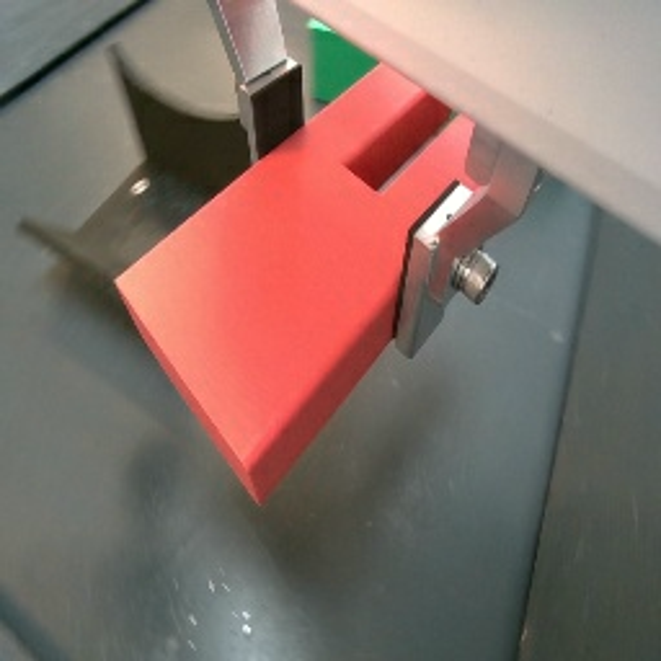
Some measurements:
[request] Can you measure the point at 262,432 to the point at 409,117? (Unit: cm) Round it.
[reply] 12 cm
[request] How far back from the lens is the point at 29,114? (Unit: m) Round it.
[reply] 0.37 m
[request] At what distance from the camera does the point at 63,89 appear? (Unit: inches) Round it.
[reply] 15 in
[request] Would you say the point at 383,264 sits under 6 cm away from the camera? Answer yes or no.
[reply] no
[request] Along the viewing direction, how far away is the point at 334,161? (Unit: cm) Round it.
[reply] 15 cm
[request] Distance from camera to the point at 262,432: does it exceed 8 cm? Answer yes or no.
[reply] yes
